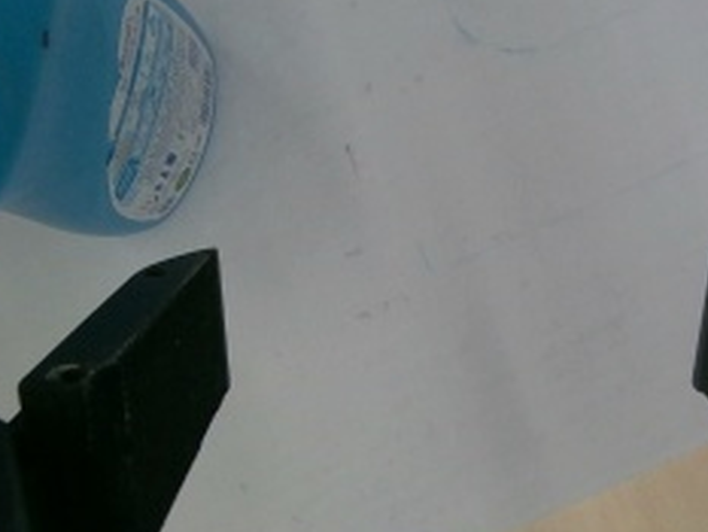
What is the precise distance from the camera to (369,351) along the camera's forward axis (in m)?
0.286

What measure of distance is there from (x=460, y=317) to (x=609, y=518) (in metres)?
0.118

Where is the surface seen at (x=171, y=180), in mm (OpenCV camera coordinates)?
(-67, -32, 248)

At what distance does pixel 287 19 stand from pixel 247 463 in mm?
189

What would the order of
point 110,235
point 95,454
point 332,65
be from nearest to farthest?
point 95,454 → point 110,235 → point 332,65

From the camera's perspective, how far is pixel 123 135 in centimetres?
19.0

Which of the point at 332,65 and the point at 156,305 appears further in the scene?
the point at 332,65

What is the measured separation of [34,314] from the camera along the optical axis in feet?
0.928

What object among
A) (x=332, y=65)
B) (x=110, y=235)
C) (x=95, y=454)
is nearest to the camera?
(x=95, y=454)

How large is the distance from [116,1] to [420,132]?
145 mm

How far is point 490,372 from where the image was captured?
11.32 inches

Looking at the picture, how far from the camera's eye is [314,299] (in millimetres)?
284

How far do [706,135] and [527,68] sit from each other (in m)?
0.086

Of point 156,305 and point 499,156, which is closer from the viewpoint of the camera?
point 156,305

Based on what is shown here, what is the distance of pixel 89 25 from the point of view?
0.149 meters

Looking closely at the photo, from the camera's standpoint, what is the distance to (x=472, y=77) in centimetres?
27.8

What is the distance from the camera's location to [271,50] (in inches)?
10.87

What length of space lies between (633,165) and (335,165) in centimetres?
13.1

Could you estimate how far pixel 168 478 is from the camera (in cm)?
8.3

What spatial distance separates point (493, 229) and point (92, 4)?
0.184 metres

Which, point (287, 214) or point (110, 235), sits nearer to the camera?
point (110, 235)

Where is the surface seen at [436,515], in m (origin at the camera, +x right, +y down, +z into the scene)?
(0.037, 0.110, 0.292)

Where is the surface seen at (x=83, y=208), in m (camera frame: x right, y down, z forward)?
(-0.077, -0.017, 0.195)
